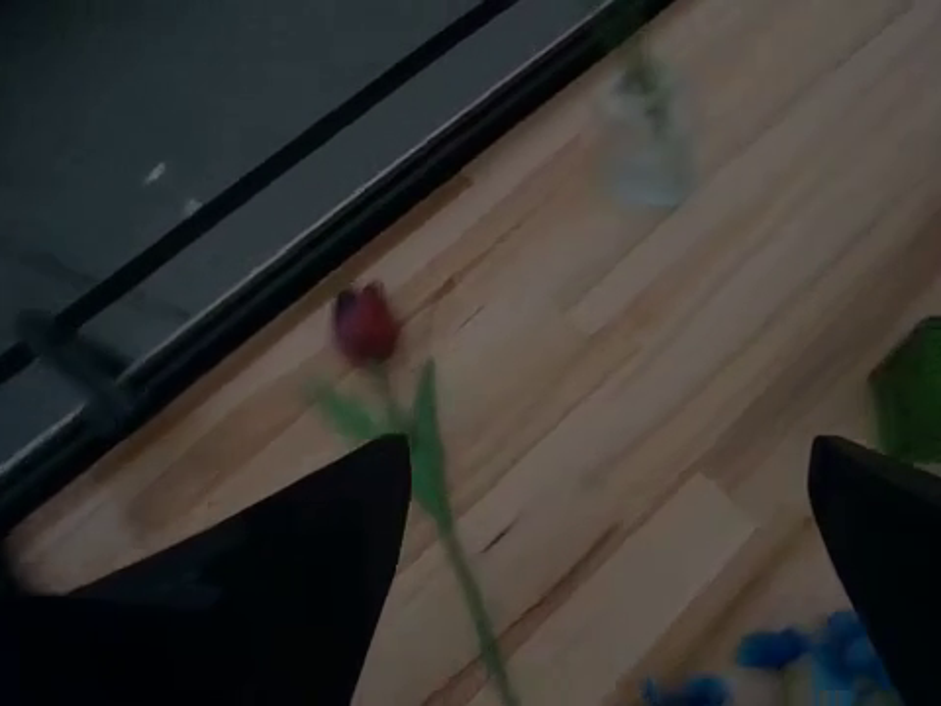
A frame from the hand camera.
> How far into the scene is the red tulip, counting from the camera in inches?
I'd estimate 14.3 inches.
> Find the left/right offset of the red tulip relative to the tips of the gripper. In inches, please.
Roughly 4.7 inches left.
